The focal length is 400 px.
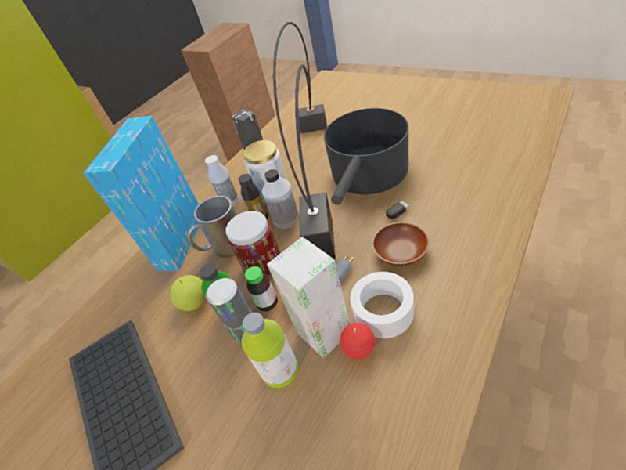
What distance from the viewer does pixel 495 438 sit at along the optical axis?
1203 mm

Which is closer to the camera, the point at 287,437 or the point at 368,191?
the point at 287,437

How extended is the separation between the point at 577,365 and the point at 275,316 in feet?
3.617

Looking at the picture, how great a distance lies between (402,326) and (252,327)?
26.4 centimetres

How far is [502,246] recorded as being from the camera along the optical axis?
2.564 feet

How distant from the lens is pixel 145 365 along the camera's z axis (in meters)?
0.736

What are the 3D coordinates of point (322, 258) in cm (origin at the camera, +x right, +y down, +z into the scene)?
(1.4, 3.5, 58.0)

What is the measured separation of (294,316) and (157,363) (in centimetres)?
29.4

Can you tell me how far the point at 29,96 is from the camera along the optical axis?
1886 mm

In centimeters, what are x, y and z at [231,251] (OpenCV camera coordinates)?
(-18.2, 3.6, 89.2)

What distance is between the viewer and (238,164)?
3.785 feet

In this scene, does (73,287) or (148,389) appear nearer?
(148,389)

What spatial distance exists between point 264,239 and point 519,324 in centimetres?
110.1

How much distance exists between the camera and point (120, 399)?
69.8cm

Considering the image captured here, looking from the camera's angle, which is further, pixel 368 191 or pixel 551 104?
pixel 551 104

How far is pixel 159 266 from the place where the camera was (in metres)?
0.906

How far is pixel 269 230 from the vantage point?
794 mm

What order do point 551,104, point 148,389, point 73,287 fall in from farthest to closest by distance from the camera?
1. point 73,287
2. point 551,104
3. point 148,389

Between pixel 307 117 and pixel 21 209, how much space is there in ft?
5.428

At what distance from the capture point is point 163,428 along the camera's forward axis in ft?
2.114

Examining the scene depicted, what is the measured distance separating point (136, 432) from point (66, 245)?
1917 millimetres

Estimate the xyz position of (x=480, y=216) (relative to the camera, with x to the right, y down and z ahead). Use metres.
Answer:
(0.354, -0.039, 0.844)

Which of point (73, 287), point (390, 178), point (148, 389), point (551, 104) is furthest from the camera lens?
point (73, 287)
